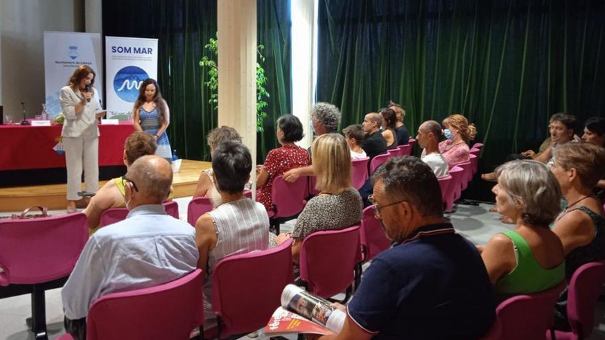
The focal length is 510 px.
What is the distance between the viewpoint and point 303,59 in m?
8.71

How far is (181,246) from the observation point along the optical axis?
203cm

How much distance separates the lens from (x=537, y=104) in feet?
23.2

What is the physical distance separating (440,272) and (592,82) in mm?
6434

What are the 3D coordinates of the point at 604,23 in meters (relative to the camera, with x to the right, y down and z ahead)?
(3.83, -1.85, 6.53)

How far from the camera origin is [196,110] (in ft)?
34.2

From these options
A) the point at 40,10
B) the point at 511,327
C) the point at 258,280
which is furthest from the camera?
the point at 40,10

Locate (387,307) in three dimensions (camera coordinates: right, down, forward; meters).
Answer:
(0.23, 0.37, 1.39)

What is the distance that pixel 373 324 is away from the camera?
141cm

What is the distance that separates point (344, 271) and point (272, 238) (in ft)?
1.48

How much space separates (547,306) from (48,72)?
30.1 ft

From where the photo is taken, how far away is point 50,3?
389 inches

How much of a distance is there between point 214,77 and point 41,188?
12.2ft

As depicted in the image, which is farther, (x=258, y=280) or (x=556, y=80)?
(x=556, y=80)

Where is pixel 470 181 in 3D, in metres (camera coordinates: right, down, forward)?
(2.32, 0.15, 7.10)

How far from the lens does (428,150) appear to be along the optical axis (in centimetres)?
500

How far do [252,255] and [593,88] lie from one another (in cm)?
618

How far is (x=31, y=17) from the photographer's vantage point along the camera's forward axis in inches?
379

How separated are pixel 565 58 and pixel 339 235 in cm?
554

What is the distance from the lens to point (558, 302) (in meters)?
2.40

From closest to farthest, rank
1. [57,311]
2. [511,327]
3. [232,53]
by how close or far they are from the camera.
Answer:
[511,327] < [57,311] < [232,53]

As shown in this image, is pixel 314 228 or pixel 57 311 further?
pixel 57 311
